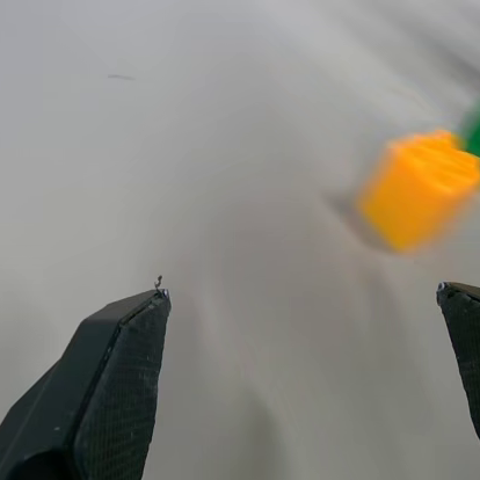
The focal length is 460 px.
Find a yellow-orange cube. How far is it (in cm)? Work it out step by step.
Pixel: (423, 180)
Opposite edges: (377, 232), (458, 139)
Size in pixels = √((458 - 377)² + (232 - 139)²) = 123 px
Real size ≈ 5.1 cm
Depth = focal length · real size / size in pixels = 460 · 5.1 / 123 = 19.1 cm
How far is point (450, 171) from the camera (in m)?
0.180
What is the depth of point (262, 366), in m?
0.157
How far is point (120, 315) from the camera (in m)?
0.079
